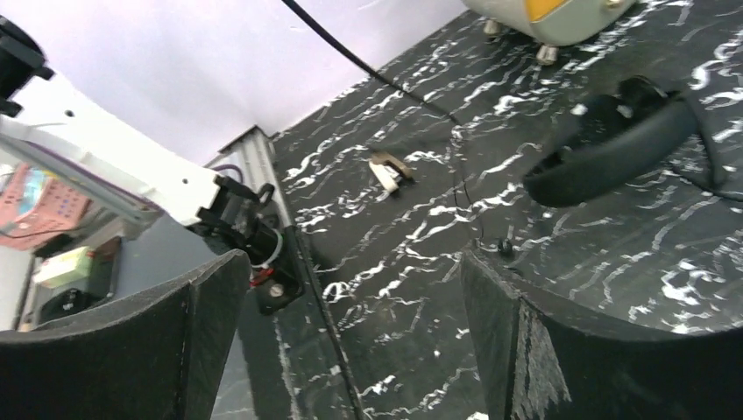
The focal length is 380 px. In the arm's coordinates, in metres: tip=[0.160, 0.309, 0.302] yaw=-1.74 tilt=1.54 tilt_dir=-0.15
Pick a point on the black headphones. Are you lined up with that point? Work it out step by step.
Black headphones: pixel (612, 142)
Going straight down, the gripper lands at: (489, 400)
Error right in the image: about 0.152 m
Error up in the image: about 0.149 m
Image right, in the arm's axes = (cos(yaw), sin(yaw)) = (cos(-1.74), sin(-1.74)) = (-0.168, -0.986)
Image up, in the arm's axes = (-sin(yaw), cos(yaw)) = (0.986, -0.168)
Move = error right * image right + error up * image up = 0.152 * (-0.168, -0.986) + 0.149 * (0.986, -0.168) = (0.121, -0.175) m
Target = tip + move = (0.160, 0.309) + (0.121, -0.175) = (0.281, 0.134) m
Distance to move = sqrt(0.121^2 + (-0.175)^2) = 0.213 m
Lined up (within 0.02 m)? 0.213 >= 0.02, so no
